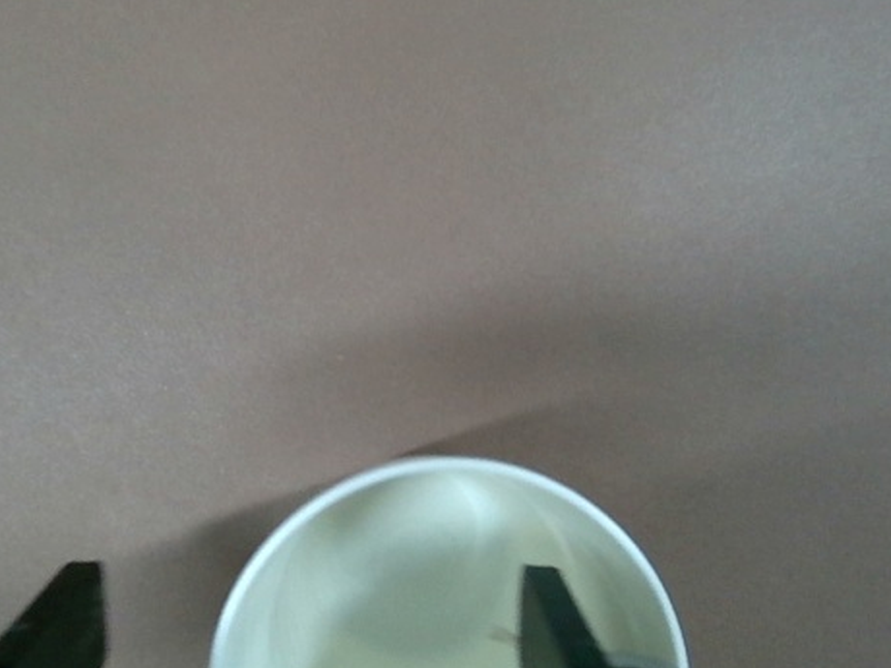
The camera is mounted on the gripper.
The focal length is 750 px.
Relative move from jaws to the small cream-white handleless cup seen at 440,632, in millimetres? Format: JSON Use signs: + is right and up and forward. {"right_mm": 32, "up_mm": -21, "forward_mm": 33}
